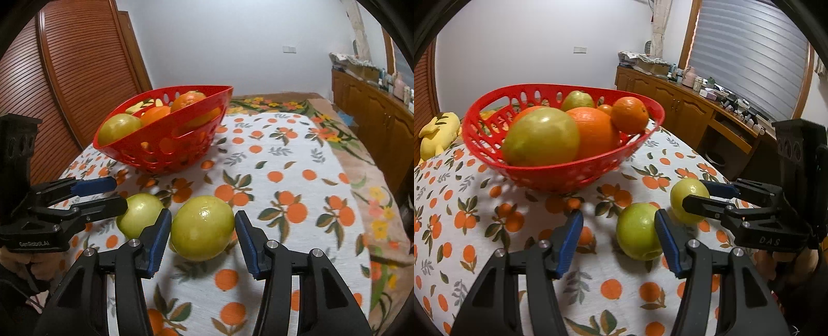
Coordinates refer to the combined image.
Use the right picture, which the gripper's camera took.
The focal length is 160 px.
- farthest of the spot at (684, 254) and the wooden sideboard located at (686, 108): The wooden sideboard located at (686, 108)
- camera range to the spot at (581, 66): 171.8 cm
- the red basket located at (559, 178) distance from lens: 11.1 cm
